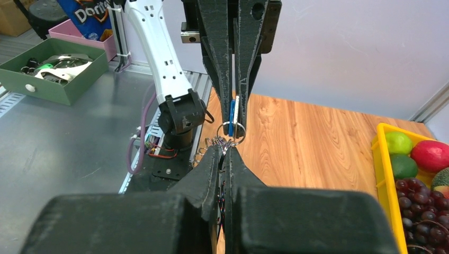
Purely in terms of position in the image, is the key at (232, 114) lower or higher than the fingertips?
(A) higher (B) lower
A
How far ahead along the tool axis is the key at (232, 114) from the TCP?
1.5 cm
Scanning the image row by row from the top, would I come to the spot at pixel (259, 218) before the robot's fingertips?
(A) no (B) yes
A
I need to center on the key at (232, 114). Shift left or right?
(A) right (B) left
A
